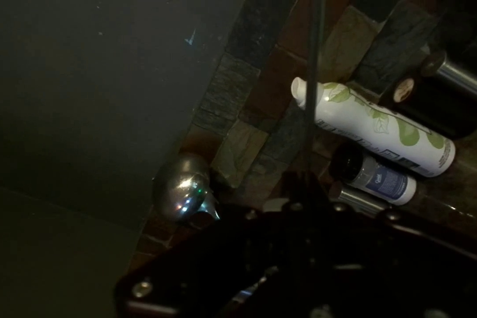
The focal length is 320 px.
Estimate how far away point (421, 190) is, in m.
0.404
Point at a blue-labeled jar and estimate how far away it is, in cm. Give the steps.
Pixel: (384, 181)
Edge pixels: (334, 155), (410, 198)
Apparent span = sqrt((410 - 334)^2 + (198 - 155)^2) = 87 px
Actual span ≈ 11.0 cm
Depth = focal length * actual span / apparent span = 320 * 11.0 / 87 = 40.5 cm
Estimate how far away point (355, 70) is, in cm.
37.4
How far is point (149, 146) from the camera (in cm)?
44.9
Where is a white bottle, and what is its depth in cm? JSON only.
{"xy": [382, 125], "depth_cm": 35.5}
